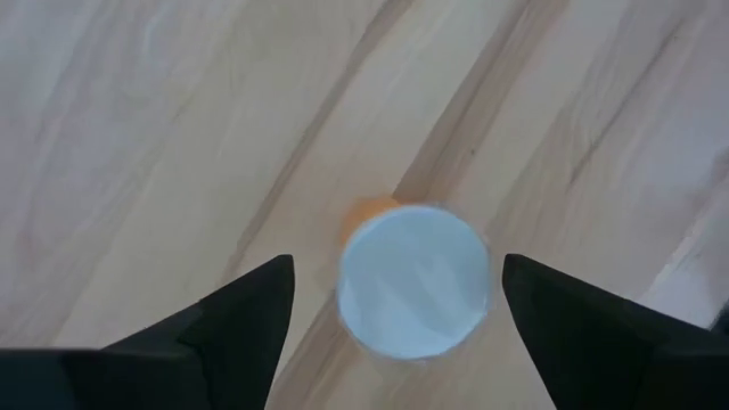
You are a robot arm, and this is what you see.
Find the difference in distance from the camera, the spot at pixel (x=387, y=190) versus the spot at pixel (x=628, y=311). [centimeters]
=> 10.1
Depth of the spot at pixel (x=193, y=116) from the viewer in centimeters?
=> 15.5
In this picture, how far from the camera is the spot at pixel (x=635, y=345) in centimeters?
=> 6.1
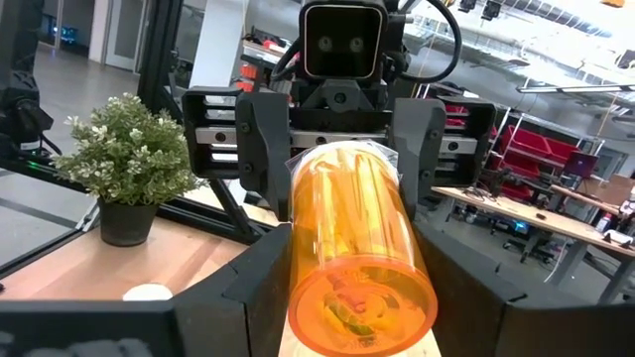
Find the difference in distance from the camera, the spot at pixel (x=74, y=23) versus the spot at pixel (x=588, y=256). [centimeters]
=> 173.0
Depth of the spot at pixel (x=553, y=105) from the viewer in centimeters?
=> 463.4
In this picture, how far from the camera is the spot at pixel (x=308, y=77) in centimeters?
=> 20.1
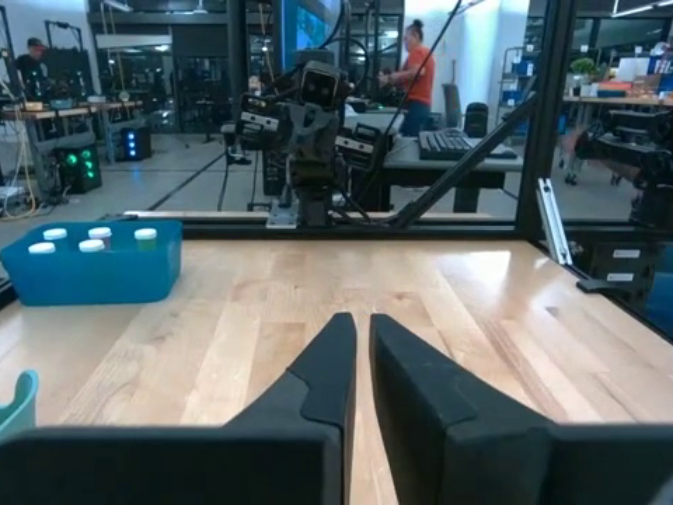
Find the difference in distance from the camera, the spot at pixel (x=501, y=208) versus the spot at pixel (x=544, y=118). [centimeters]
=> 44.9
Depth of the spot at pixel (x=247, y=342) from the viewer in centimeters?
=> 45.1
In this picture, how far from the camera is the spot at pixel (x=175, y=133) in centimeters?
=> 482.7
